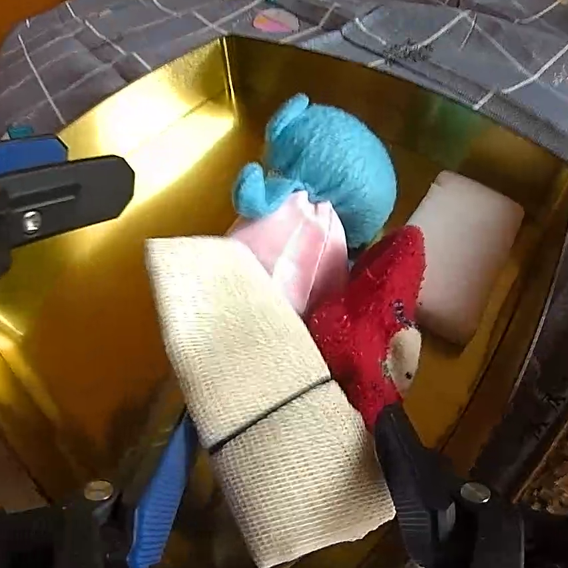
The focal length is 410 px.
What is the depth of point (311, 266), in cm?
16.8
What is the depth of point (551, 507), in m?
0.09
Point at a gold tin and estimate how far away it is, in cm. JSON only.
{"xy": [182, 138], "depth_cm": 28.0}
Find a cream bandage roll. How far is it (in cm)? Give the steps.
Position in the image: (268, 391)
Opposite edges: (190, 416), (324, 361)
Size in the image = sqrt((324 - 190)^2 + (416 - 361)^2) = 145 px
True size: about 4.2 cm
Distance from the camera = focal length * true size / size in the image = 410 * 4.2 / 145 = 11.9 cm
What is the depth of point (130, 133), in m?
0.26
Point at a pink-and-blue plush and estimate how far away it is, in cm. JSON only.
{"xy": [321, 185], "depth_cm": 17.6}
